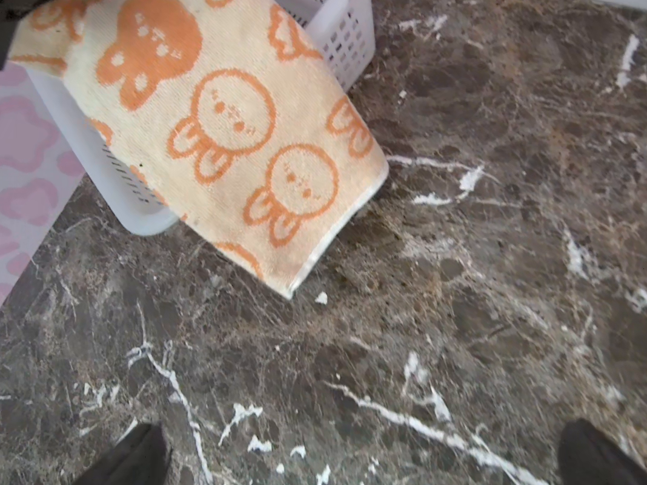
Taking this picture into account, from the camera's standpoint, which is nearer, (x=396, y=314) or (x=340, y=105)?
(x=340, y=105)

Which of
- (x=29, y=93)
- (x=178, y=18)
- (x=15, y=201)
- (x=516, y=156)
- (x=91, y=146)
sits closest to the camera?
(x=178, y=18)

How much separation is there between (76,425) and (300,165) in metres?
0.335

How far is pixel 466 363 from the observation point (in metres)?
0.263

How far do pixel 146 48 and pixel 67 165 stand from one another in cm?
40.5

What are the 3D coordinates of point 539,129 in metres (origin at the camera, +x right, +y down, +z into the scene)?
(0.156, -0.076, 0.273)

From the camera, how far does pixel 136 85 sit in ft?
0.829

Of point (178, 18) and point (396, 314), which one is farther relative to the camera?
point (396, 314)

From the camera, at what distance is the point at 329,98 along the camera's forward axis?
0.258 meters

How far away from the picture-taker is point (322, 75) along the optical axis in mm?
255

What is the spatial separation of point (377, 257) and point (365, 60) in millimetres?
164

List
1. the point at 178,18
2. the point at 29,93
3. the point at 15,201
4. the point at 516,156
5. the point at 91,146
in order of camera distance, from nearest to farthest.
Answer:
the point at 178,18 → the point at 516,156 → the point at 91,146 → the point at 29,93 → the point at 15,201

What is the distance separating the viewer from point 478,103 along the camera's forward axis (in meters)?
0.301

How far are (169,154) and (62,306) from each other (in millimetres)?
307

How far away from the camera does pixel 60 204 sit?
1.953 feet

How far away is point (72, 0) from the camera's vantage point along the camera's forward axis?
242 mm

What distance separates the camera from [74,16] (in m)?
0.245

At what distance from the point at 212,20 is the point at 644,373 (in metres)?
0.312

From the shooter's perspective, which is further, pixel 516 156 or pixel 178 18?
pixel 516 156

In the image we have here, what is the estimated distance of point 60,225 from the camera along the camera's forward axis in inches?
20.50

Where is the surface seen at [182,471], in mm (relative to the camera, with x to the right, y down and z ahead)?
(-109, 170, 350)

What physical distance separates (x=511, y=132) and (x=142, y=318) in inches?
14.37

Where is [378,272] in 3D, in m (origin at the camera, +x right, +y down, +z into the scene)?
(0.044, 0.021, 0.308)
